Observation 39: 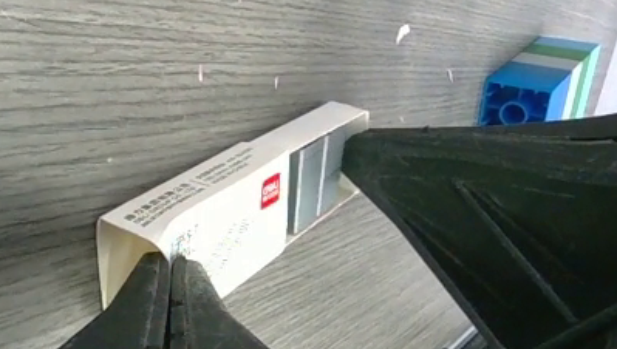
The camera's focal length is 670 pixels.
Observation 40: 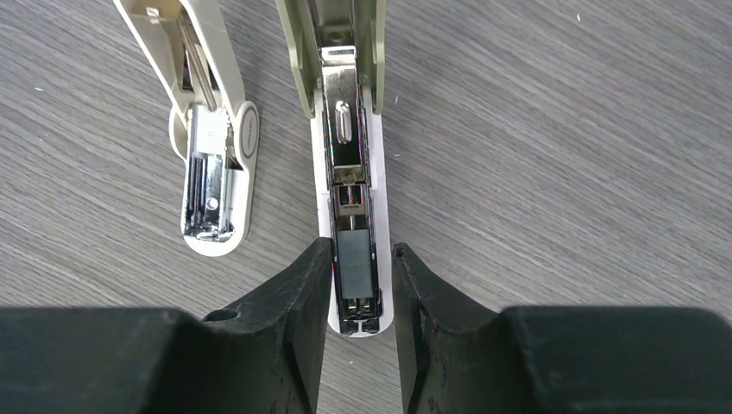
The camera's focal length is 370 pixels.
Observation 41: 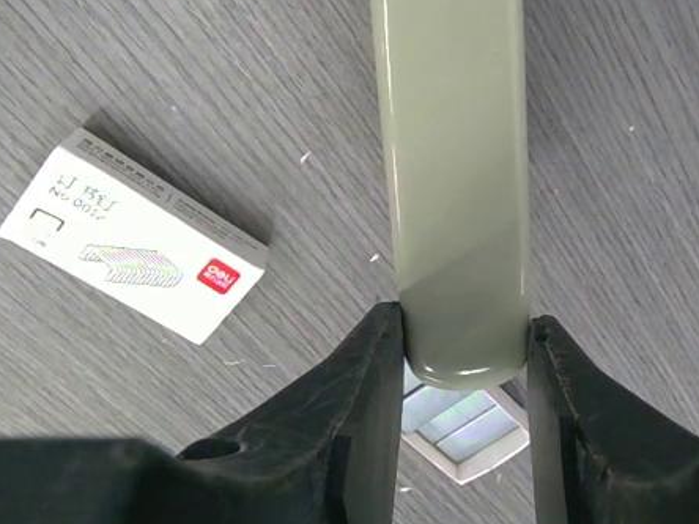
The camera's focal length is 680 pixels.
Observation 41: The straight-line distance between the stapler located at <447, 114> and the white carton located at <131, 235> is 9 cm.
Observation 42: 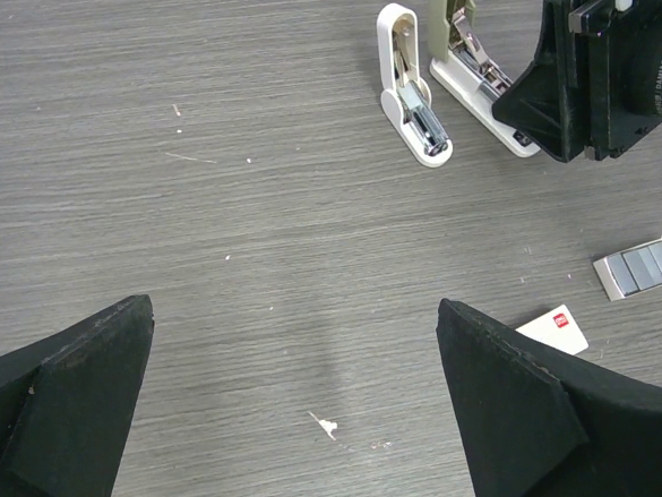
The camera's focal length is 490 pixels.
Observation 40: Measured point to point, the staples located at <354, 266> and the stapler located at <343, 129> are 5 cm apart.
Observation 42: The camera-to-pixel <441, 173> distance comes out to 36 cm.
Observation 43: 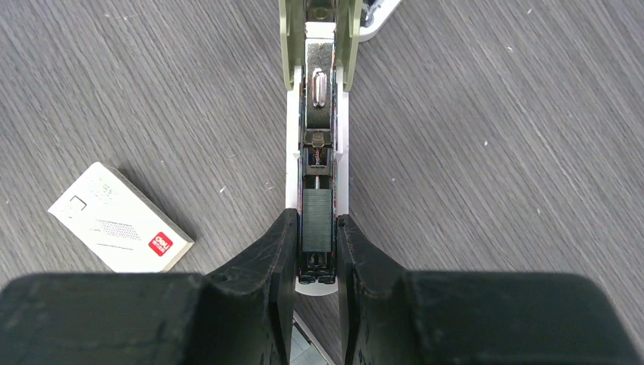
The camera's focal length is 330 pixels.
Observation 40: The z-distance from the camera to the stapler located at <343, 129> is 13 cm.
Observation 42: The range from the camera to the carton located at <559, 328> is 32 cm.
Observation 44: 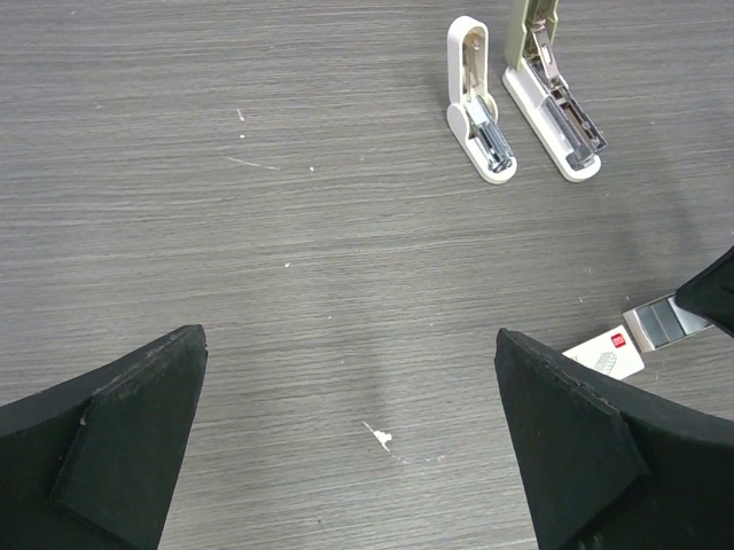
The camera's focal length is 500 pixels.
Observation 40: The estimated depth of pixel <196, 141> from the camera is 15 cm.
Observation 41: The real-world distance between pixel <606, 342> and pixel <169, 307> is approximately 13 cm.
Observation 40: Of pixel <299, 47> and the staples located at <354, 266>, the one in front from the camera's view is pixel <299, 47>.
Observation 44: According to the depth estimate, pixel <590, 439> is 9 cm from the camera.
